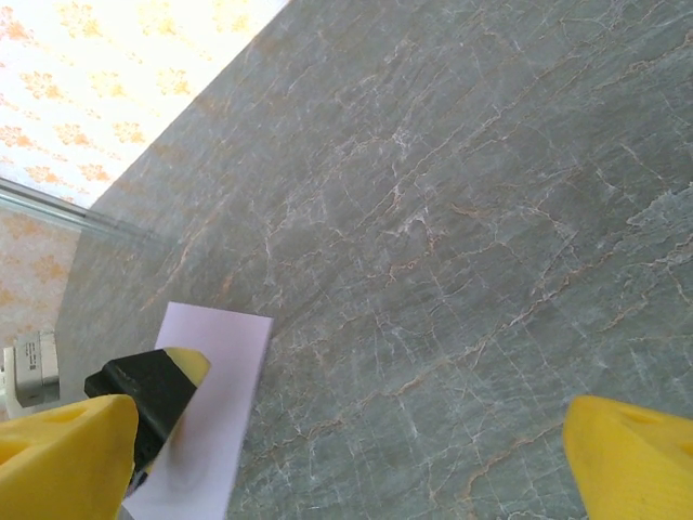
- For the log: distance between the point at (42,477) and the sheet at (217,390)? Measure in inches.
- 11.9in.
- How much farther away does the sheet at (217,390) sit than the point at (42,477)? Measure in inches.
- 11.3in.
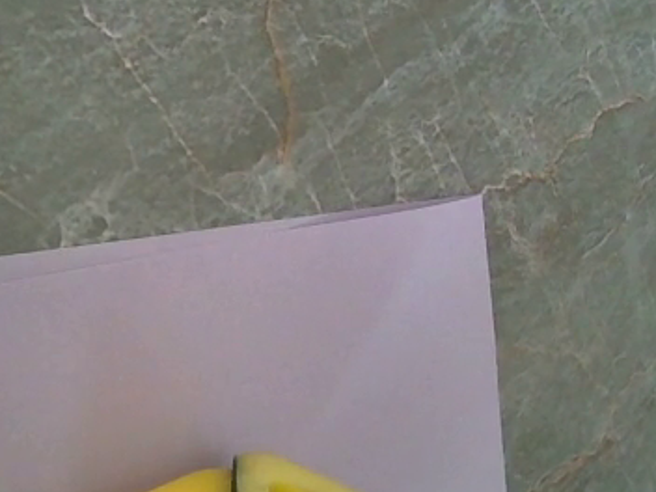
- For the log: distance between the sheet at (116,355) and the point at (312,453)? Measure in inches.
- 1.3in.
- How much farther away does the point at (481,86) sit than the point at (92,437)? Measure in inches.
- 1.4in.
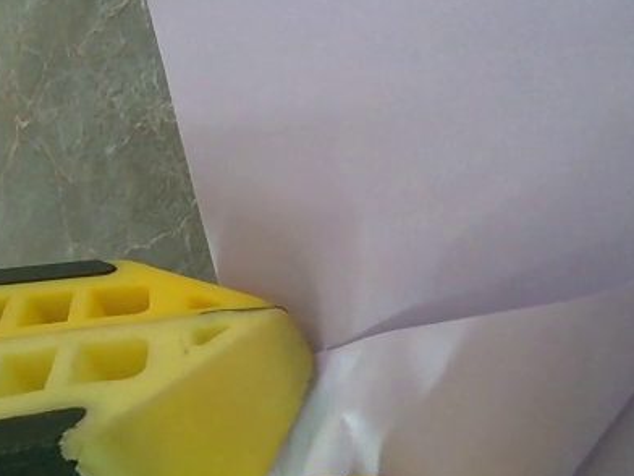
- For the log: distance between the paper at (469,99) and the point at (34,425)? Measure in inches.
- 2.8in.
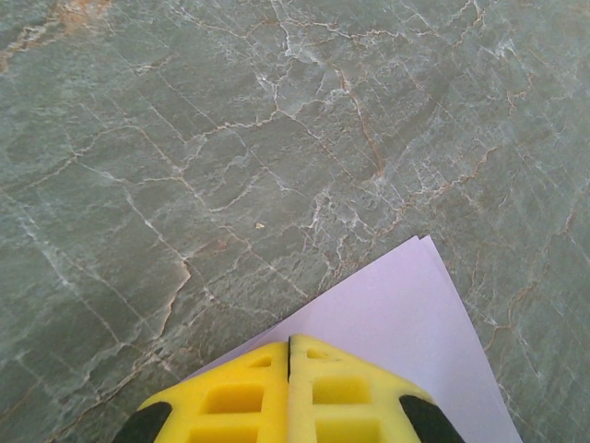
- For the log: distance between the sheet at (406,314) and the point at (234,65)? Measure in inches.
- 3.8in.
